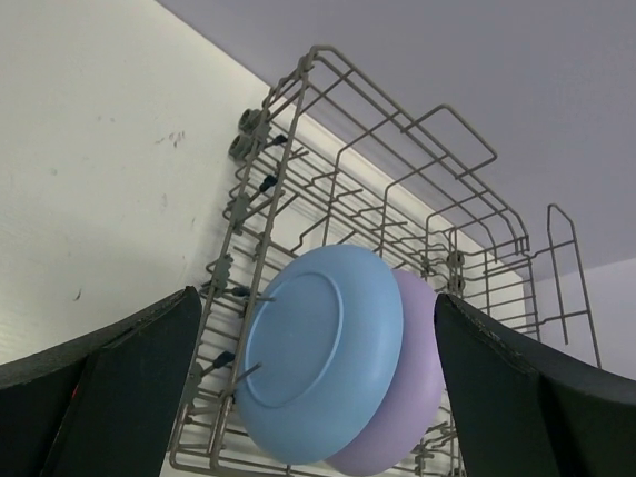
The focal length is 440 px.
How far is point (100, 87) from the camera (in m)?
0.469
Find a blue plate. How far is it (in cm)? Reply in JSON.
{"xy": [324, 341], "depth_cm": 34.2}
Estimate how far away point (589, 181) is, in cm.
73.6
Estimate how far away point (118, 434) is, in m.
0.096
